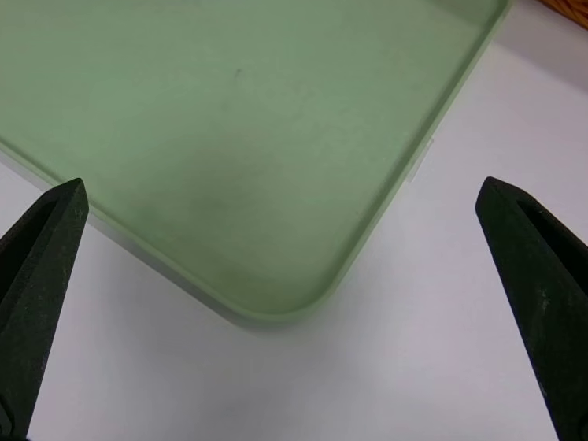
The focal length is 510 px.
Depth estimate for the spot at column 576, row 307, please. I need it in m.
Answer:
0.086 meters
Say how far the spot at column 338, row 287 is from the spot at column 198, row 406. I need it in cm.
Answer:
8.4 centimeters
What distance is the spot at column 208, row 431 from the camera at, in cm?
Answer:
21.7 centimeters
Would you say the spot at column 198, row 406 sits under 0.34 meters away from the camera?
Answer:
yes
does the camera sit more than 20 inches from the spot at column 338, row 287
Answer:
no
